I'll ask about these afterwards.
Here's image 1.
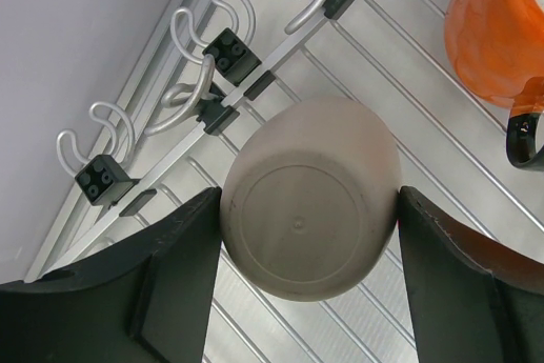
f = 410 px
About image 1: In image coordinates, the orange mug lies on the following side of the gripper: right.
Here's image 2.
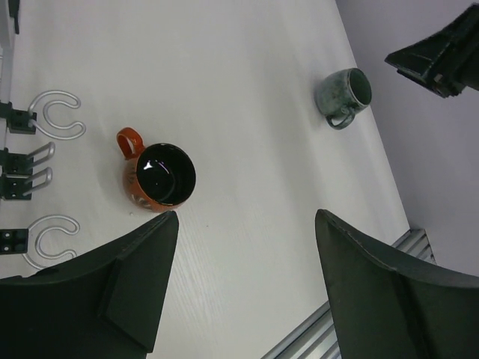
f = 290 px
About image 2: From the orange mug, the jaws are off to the right as seen in the photo.
